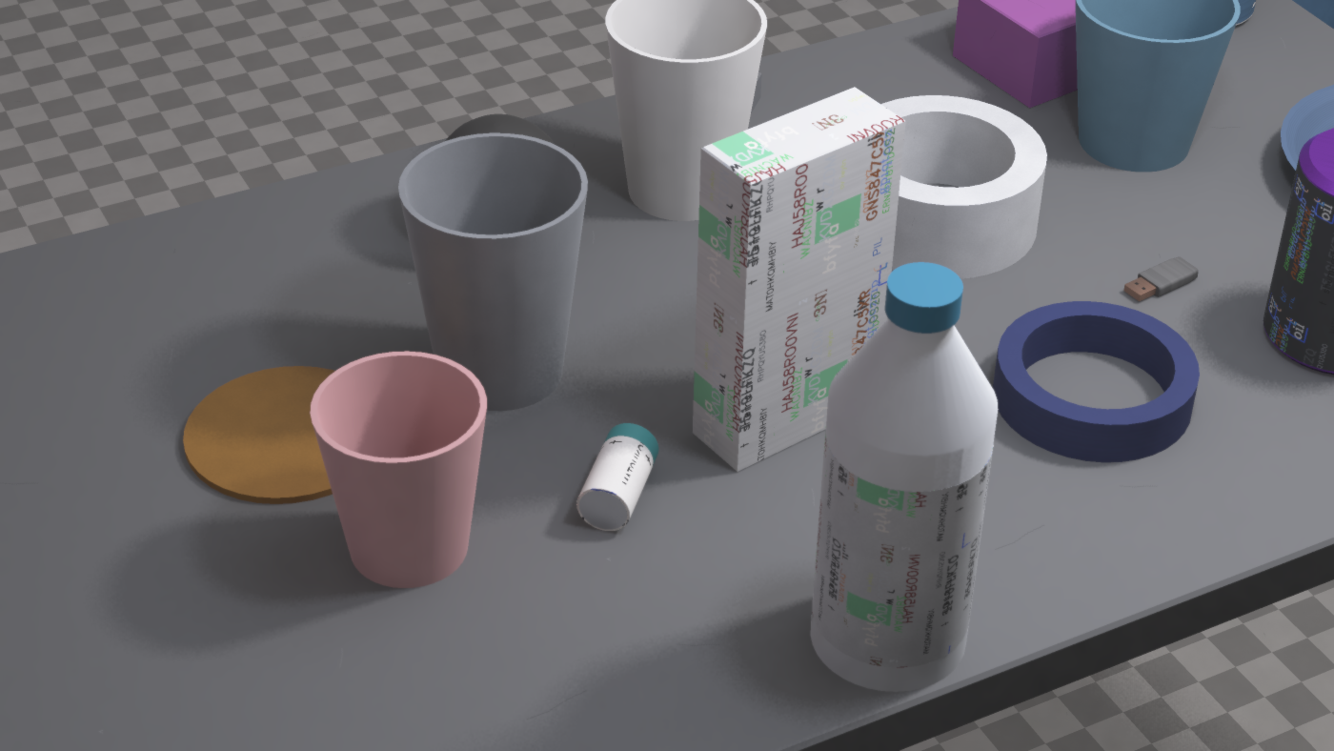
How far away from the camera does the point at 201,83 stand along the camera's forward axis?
9.133 feet

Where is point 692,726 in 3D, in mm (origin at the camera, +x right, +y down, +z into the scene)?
(11, 150, 991)

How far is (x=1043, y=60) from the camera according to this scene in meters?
1.368

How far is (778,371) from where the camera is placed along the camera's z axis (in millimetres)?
1099

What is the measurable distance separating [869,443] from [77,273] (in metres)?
0.511

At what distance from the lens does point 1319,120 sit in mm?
1350

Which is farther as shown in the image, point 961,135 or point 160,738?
point 961,135

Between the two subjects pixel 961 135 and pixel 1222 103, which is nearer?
pixel 961 135

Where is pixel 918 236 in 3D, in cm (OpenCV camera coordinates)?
(13.4, -7.4, 123.5)

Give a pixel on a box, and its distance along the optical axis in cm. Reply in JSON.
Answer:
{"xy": [790, 269], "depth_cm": 106.4}

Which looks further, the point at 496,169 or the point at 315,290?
the point at 315,290

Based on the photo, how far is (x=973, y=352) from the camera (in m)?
1.199

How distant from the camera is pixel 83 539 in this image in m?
1.077

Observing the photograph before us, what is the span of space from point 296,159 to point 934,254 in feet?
5.047

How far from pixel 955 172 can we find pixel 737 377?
11.27 inches

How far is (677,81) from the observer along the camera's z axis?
3.998 ft

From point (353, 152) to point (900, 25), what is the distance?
1.314 metres

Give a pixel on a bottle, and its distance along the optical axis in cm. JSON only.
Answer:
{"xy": [903, 492], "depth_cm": 93.7}

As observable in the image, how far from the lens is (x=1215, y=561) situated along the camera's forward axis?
1077 mm
